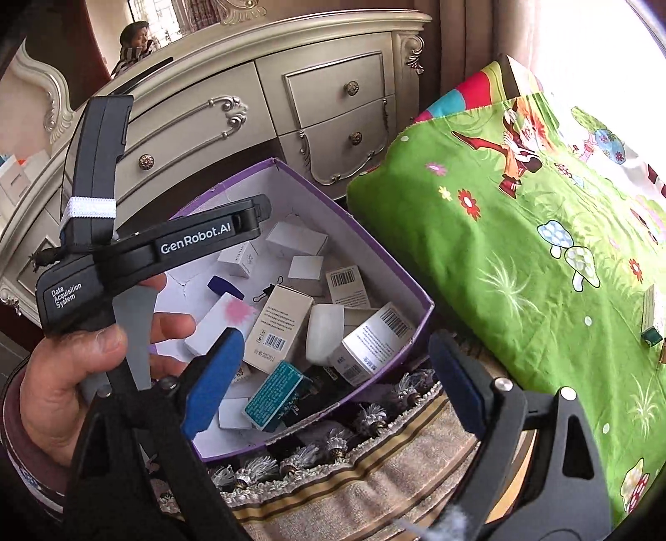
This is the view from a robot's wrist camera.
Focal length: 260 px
<question>Find the real distance, not the image one, between the surface at (337, 225) and the surface at (459, 126).</question>
<answer>Roughly 21.9 cm</answer>
<question>What distance separates the surface at (337, 225) from the camera?</question>
<answer>Roughly 28.6 cm</answer>
<question>Say the depth of the surface at (297, 53).</question>
<answer>Roughly 30.0 cm</answer>
<question>How far into the scene is the surface at (204, 328), counting from the camera?</question>
<answer>Roughly 26.7 cm</answer>
<question>If I'm looking through this camera, how far away is the surface at (369, 247)?</question>
<answer>Roughly 24.0 cm</answer>
